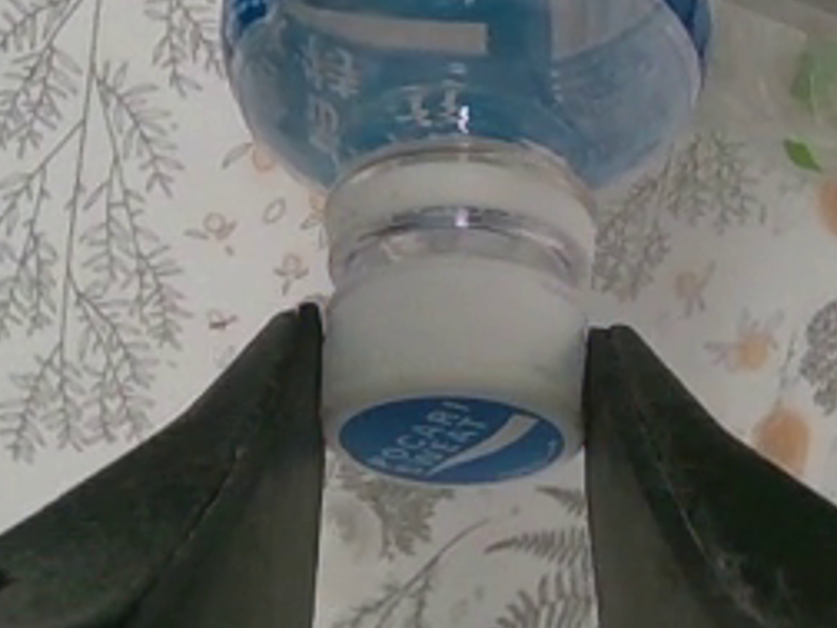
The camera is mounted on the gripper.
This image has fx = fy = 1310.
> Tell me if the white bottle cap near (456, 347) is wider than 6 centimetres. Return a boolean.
false
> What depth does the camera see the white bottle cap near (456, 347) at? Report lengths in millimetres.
139 millimetres or so.
